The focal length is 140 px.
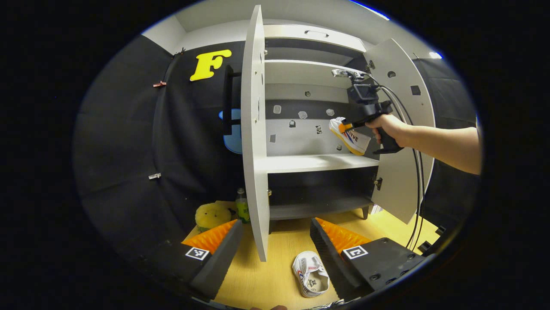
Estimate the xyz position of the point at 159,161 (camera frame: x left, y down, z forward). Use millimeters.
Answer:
(766, 42, 672)

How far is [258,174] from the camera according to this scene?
0.763ft

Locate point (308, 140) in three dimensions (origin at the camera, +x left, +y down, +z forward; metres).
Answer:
(-0.178, -0.093, 0.706)

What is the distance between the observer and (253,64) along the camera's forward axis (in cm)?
16.9

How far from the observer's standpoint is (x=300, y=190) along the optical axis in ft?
2.130

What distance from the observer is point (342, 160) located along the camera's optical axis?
0.525 meters

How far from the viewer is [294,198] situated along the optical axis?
566mm

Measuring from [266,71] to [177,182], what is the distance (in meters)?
0.927

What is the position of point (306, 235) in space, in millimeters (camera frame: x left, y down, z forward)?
(-128, 363, 453)

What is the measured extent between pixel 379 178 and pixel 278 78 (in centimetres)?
68.7

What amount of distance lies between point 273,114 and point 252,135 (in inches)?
21.30

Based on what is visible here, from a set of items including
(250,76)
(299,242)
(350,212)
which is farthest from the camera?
(350,212)

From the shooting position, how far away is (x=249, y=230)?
0.503 m

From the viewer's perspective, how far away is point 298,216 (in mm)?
432

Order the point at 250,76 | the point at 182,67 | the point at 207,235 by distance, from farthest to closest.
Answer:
the point at 182,67 → the point at 250,76 → the point at 207,235

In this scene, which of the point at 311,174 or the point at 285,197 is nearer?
the point at 285,197

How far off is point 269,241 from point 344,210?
0.317 m

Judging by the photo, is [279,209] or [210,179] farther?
[210,179]

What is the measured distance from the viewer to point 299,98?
66.6 centimetres

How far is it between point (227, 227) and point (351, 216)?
2.098ft

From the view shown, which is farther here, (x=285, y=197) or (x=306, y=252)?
(x=285, y=197)

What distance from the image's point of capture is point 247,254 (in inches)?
13.97

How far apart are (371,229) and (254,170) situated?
0.600 meters
